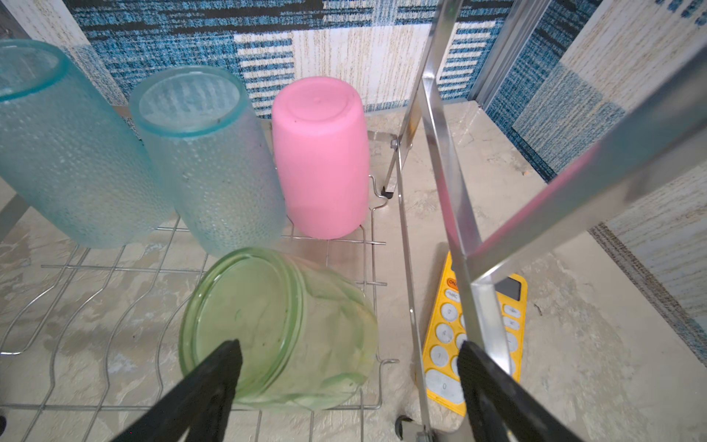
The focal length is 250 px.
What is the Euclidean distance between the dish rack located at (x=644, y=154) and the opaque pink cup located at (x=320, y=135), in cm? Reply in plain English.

A string stretched from the dish rack located at (x=644, y=154) to the opaque pink cup located at (x=320, y=135) would measure 12.7cm.

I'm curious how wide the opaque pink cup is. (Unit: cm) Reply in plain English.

Edge to edge, the opaque pink cup spans 6.3cm.

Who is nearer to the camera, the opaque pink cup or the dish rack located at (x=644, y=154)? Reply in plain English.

Comparing how far the opaque pink cup and the dish rack located at (x=644, y=154) are from the camera, the nearer is the dish rack.

